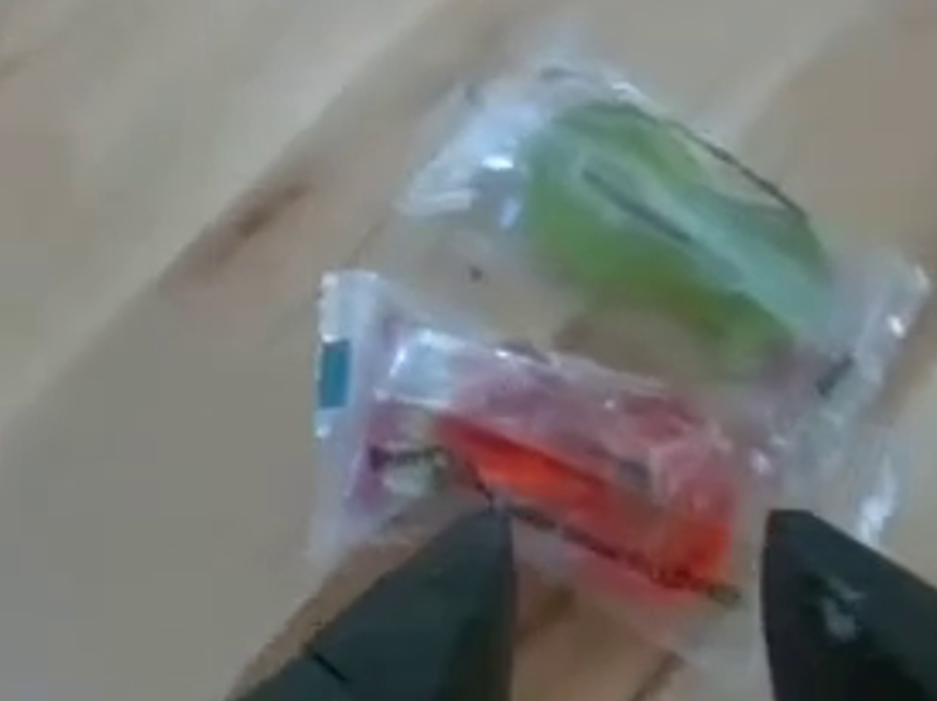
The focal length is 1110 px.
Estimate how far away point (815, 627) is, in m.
0.09
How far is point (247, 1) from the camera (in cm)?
15.1
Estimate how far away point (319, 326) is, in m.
0.15
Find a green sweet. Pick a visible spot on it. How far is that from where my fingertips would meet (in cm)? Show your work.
Where the fingertips would meet: at (650, 568), depth ≈ 11.0 cm
Green sweet: at (682, 247), depth ≈ 15.7 cm
Forward = object depth − fingertip depth = 15.7 − 11.0 = 4.7 cm
Right of the fingertips ≈ 0.9 cm
Down from the fingertips ≈ -3.7 cm
Total distance = √(forward² + right² + down²) = √(4.7² + 0.9² + (-3.7)²) = 6.0 cm
